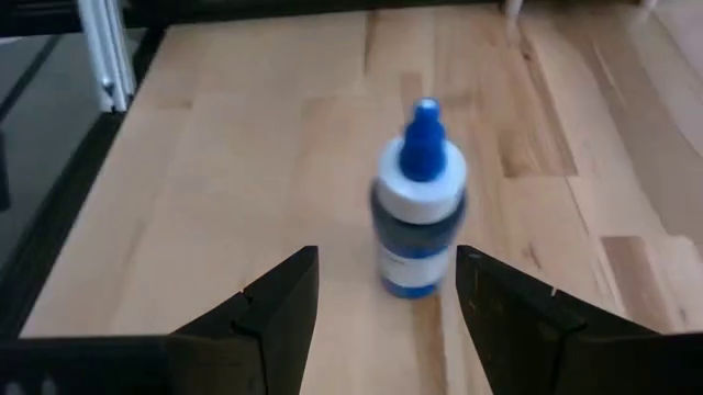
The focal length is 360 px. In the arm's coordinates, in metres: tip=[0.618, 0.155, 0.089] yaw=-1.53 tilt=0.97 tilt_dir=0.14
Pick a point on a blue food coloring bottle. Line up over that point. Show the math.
Blue food coloring bottle: pixel (419, 205)
Where the gripper would land: (401, 327)
Error right in the image ≈ 0.009 m
Error up in the image ≈ 0.013 m
Image right, in the arm's axes = (cos(yaw), sin(yaw)) = (cos(-1.53), sin(-1.53)) = (0.041, -0.999)
Image up, in the arm's axes = (-sin(yaw), cos(yaw)) = (0.999, 0.041)
Move = error right × image right + error up × image up = 0.009 × (0.041, -0.999) + 0.013 × (0.999, 0.041) = (0.013, -0.008) m
New position = tip + move = (0.618, 0.155) + (0.013, -0.008) = (0.631, 0.147) m
Distance to move = √(0.013² + (-0.008)²) = 0.015 m
Lined up before moving (within 0.02 m)? 0.015 < 0.02, so yes
